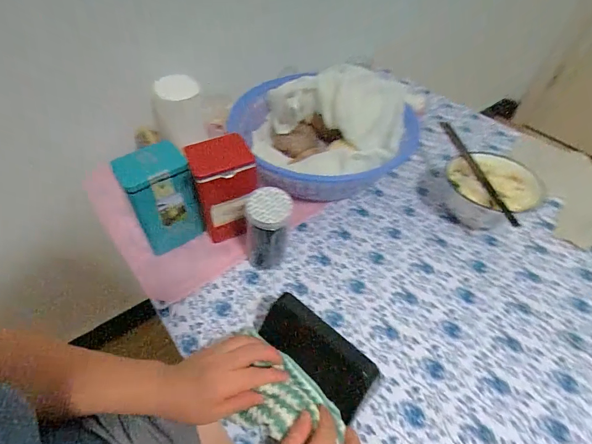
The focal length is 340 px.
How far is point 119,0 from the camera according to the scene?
0.42 m

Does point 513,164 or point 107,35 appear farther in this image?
point 513,164

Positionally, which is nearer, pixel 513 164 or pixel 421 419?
pixel 421 419

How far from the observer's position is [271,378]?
0.36 m

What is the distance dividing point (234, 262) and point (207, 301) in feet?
0.24

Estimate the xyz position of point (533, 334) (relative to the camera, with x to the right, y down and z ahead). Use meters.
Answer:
(0.305, 0.145, 0.452)

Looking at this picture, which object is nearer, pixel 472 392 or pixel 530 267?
pixel 472 392

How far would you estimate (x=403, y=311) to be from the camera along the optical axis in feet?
1.51

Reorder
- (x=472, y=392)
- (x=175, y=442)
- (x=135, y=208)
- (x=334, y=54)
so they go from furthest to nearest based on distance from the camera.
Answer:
1. (x=334, y=54)
2. (x=135, y=208)
3. (x=472, y=392)
4. (x=175, y=442)

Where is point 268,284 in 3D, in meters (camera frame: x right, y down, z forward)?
(-0.039, 0.089, 0.477)

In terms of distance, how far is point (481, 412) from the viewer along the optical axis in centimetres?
38.7

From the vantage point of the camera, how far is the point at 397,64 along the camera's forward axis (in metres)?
0.96

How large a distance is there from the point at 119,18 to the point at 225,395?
50.1cm

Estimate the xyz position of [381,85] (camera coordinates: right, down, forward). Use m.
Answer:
(0.144, -0.232, 0.583)

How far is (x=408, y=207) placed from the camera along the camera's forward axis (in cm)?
59.3

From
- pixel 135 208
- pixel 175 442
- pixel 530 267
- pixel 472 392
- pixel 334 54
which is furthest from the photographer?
pixel 334 54

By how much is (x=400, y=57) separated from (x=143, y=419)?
98.7cm

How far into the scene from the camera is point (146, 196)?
1.392 feet

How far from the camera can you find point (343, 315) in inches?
17.92

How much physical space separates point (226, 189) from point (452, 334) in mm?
349

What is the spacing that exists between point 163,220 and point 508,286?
497mm

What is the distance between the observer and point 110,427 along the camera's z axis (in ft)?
1.12

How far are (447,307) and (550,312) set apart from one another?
0.14m
